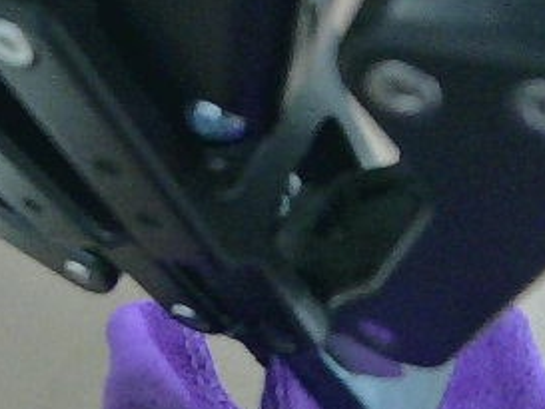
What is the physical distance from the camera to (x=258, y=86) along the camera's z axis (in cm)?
8.7

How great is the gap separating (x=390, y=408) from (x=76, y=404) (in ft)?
0.90

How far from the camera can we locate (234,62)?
0.08 m

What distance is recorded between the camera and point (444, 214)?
0.09m

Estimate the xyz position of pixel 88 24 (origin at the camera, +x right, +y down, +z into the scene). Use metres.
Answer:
(-0.017, -0.016, 0.081)

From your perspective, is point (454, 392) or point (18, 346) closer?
point (454, 392)

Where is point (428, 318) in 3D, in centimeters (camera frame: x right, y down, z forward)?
(1.7, 1.2, 10.7)

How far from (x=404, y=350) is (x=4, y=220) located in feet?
0.18

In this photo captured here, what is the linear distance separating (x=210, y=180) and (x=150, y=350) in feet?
0.27

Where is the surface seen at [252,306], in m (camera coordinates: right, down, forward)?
(-0.003, 0.013, 0.118)

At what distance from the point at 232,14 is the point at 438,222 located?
27 millimetres

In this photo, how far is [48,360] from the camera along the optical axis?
398 mm

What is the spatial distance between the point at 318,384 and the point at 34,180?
5.0cm

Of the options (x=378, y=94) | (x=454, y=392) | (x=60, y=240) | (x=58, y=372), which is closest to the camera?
(x=378, y=94)

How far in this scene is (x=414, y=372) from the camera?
0.14 m

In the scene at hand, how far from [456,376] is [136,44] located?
95mm

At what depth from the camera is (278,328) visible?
0.12m

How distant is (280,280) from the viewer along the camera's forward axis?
4.42 inches

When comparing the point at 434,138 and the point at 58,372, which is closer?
the point at 434,138

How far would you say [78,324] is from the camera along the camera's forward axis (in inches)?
16.06

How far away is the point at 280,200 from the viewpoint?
109 millimetres

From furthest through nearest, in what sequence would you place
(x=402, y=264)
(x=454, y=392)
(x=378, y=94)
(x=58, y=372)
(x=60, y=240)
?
(x=58, y=372) > (x=454, y=392) > (x=60, y=240) > (x=402, y=264) > (x=378, y=94)
